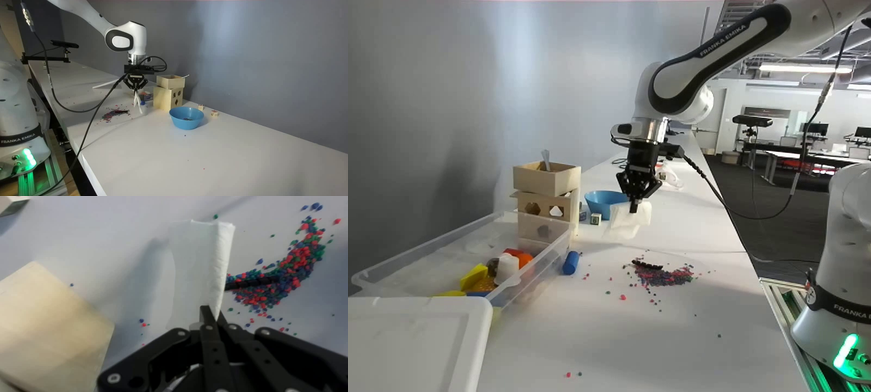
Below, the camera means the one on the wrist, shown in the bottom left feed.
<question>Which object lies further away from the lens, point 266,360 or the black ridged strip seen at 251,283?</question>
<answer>black ridged strip seen at 251,283</answer>
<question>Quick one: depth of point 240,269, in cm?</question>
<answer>27.8</answer>
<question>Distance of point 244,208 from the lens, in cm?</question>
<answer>23.8</answer>
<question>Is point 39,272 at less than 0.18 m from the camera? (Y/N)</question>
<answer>N</answer>
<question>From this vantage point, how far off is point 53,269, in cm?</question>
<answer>26.7</answer>
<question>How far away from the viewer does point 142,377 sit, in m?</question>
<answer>0.088</answer>
